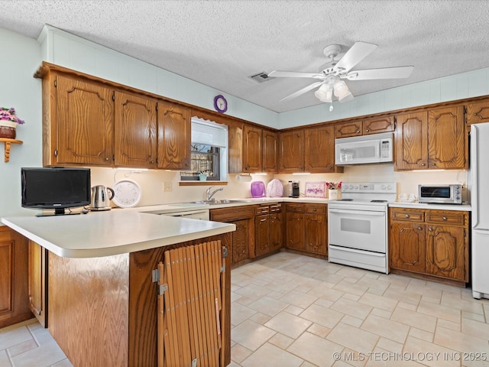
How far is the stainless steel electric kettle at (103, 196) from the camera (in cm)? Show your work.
Opposite edges: (91, 195), (114, 195)
Actual span ≈ 23.2 cm
Span in the image = 114 - 91 = 23 px
Focal length ≈ 260 px
Distance from the camera = focal length · actual span / span in the image = 260 · 23.2 / 23 = 262.3 cm
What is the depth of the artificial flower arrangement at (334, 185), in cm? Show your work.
Opposite edges: (325, 184), (342, 183)
Actual span ≈ 27.8 cm
Span in the image = √((342 - 325)² + (184 - 183)²) = 17 px
Distance from the camera = focal length · actual span / span in the image = 260 · 27.8 / 17 = 425.2 cm
